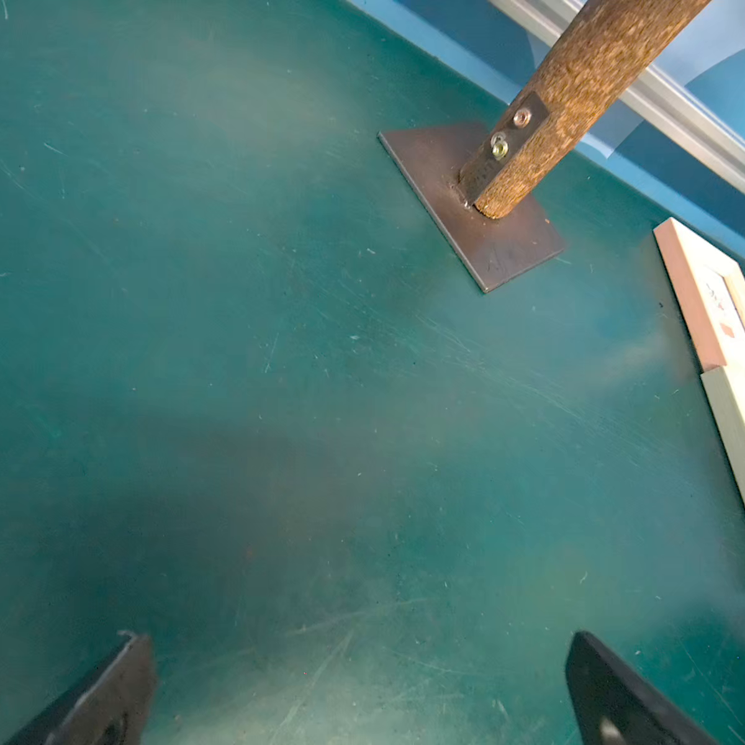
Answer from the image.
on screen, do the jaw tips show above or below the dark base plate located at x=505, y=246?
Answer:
Below
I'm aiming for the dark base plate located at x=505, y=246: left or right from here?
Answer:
Right
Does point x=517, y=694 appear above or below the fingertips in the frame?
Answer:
Below
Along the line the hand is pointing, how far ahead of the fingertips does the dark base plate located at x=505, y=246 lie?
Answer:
0.269 m
